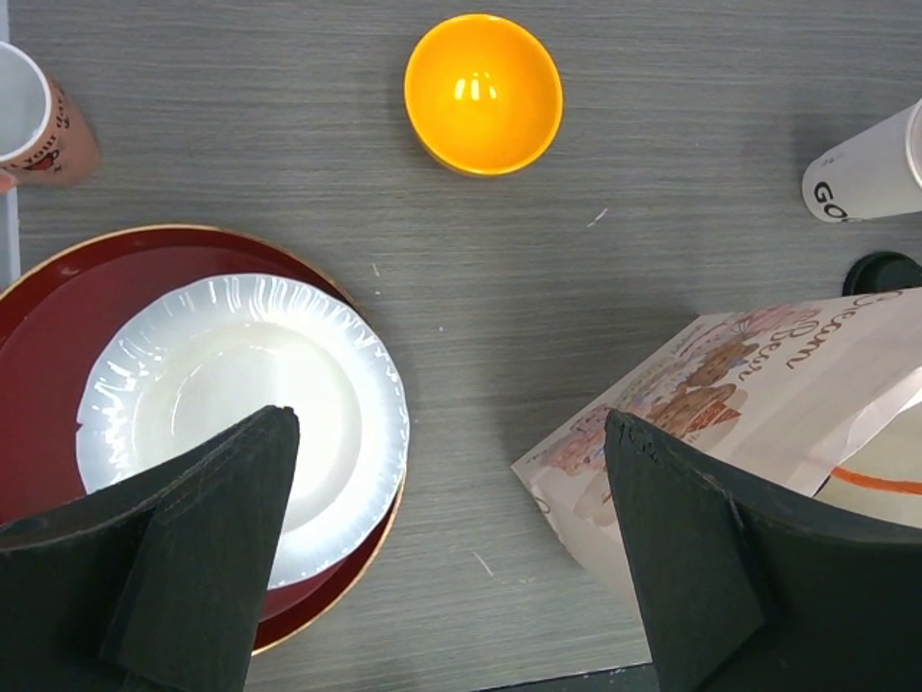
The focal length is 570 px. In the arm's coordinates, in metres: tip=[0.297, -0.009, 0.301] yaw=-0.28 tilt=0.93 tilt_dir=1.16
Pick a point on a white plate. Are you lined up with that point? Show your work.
White plate: at (225, 346)
Going straight down, the gripper lands at: (391, 390)
Offset right in the picture ≈ -0.112 m
Offset up in the picture ≈ 0.031 m
Picture right, in the arm's axes = (cos(yaw), sin(yaw)) = (cos(-0.28), sin(-0.28)) = (0.961, -0.276)
Picture up, in the arm's axes = (-sin(yaw), cos(yaw)) = (0.276, 0.961)
Move = offset right × picture right + offset up × picture up = -0.112 × (0.961, -0.276) + 0.031 × (0.276, 0.961) = (-0.099, 0.061) m
Target = tip + move = (0.297, -0.009) + (-0.099, 0.061) = (0.198, 0.052) m
Length of the move = √((-0.099)² + 0.061²) = 0.116 m
Lined up (within 0.02 m)? 0.116 ≥ 0.02, so no
